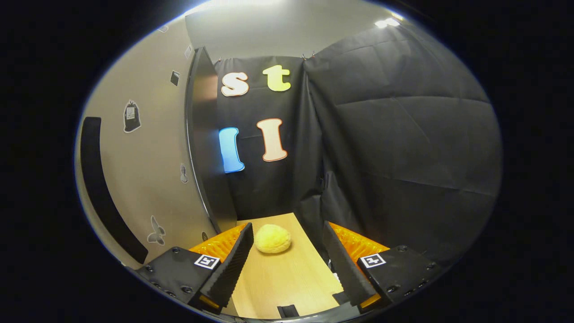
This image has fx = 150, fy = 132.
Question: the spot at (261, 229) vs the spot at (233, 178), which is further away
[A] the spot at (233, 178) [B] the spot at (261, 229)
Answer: A

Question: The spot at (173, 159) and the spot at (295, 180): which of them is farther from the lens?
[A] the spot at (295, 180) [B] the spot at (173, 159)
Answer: A

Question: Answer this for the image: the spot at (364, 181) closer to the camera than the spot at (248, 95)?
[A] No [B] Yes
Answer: B

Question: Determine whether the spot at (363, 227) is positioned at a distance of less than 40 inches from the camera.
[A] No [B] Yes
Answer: B

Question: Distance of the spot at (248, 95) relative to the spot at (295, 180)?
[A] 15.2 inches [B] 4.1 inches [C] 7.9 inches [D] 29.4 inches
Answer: D

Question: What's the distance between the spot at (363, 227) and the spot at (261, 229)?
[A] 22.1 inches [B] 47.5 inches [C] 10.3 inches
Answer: A

